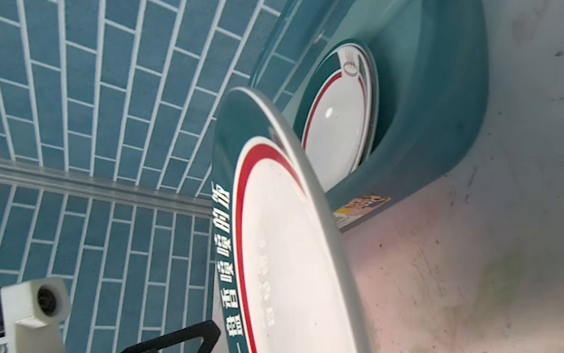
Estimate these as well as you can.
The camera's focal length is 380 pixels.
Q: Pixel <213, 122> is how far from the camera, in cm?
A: roughly 76.8 centimeters
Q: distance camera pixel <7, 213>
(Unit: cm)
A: roughly 87.7 centimeters
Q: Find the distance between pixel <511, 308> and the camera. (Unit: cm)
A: roughly 20.2 centimeters
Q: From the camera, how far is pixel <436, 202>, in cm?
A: roughly 28.4 centimeters
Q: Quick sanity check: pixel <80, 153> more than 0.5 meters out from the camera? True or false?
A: true
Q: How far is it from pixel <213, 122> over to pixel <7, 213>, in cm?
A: roughly 44.3 centimeters
